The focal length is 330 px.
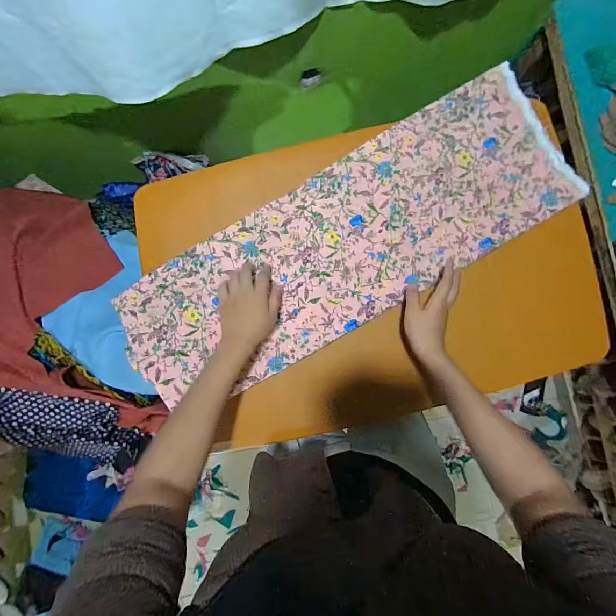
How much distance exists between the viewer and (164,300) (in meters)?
0.545

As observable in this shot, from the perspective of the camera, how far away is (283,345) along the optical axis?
550mm

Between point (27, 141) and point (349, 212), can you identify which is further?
point (27, 141)

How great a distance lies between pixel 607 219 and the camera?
675 millimetres

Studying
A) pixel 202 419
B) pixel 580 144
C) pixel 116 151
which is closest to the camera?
pixel 202 419

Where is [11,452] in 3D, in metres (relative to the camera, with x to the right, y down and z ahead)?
(-0.965, 0.471, 1.088)

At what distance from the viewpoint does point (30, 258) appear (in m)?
0.668

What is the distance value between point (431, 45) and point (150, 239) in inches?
32.47

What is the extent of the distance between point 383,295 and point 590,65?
2.136 ft

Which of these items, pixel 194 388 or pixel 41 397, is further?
pixel 41 397

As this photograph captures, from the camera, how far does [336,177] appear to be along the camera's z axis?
0.557 meters

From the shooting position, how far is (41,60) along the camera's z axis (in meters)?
0.577

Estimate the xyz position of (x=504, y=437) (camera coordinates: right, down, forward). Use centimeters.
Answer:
(22.6, 14.9, 38.5)

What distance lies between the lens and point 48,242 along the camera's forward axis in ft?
2.236

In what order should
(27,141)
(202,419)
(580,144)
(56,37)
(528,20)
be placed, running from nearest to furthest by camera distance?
(202,419) < (56,37) < (580,144) < (528,20) < (27,141)

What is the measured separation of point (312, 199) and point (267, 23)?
0.395m

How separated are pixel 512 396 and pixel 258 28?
134.1cm

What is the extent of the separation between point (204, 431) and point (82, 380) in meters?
0.499

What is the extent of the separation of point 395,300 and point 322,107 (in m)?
0.709

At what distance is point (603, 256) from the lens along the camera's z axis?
0.689 metres

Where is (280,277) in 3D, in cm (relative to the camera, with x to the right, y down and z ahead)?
(-4.6, -5.2, 56.1)

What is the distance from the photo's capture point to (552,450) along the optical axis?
45.56 inches

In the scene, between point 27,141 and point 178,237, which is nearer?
point 178,237
